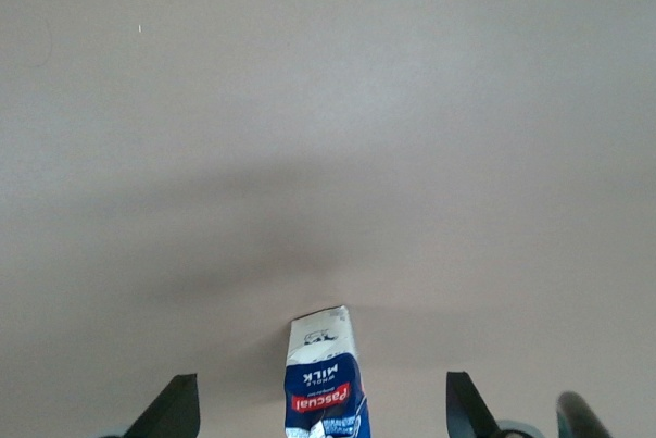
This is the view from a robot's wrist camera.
If the hand keeps moving straight where it points, how far until the fingertips are level with the milk carton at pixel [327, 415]? -> Estimated 6.9 inches.
Estimate the vertical offset, in the end effector's frame, from the end-effector axis to the milk carton. -> Approximately 4.7 inches down.
